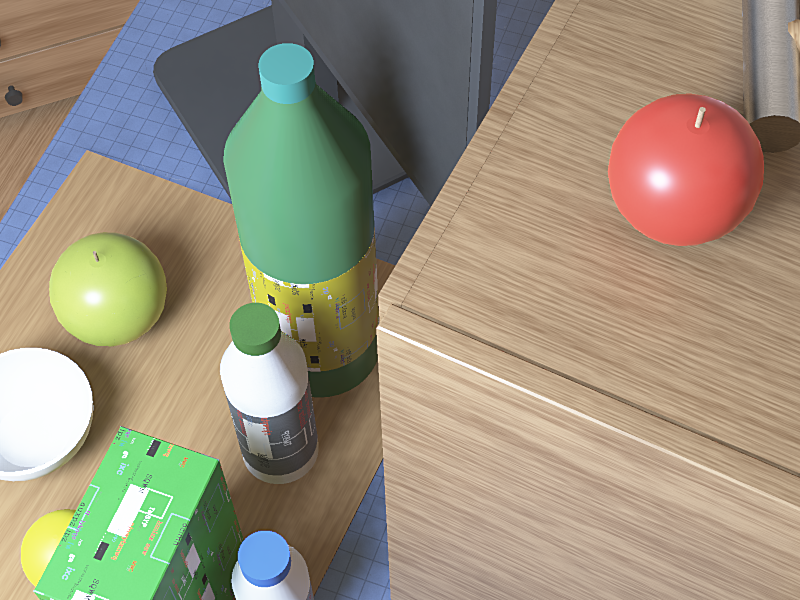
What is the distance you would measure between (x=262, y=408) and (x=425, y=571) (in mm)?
144

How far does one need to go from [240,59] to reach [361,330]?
329 millimetres

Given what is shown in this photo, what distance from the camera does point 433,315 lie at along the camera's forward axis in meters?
0.565

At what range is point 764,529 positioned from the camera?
0.543 metres

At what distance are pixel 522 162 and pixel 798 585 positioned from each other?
22.4cm

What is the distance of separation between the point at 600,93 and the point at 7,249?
57.6 cm

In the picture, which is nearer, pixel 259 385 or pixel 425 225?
pixel 425 225

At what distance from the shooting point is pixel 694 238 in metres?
0.554

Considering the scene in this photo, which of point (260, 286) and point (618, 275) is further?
point (260, 286)

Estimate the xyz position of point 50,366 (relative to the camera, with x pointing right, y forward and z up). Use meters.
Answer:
(-0.251, 0.944, -0.048)

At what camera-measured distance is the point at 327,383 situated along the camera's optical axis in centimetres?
94.1

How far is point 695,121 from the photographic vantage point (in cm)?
54.1

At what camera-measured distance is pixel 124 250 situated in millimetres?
939

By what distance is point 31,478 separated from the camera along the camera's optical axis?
0.897 metres

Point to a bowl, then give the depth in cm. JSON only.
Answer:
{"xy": [41, 412], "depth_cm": 95.0}

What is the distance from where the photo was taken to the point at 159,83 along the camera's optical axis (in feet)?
3.629

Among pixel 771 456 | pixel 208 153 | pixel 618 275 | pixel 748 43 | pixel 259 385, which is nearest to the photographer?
pixel 771 456

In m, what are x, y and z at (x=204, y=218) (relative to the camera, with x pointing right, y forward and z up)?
(-0.155, 1.044, 0.065)
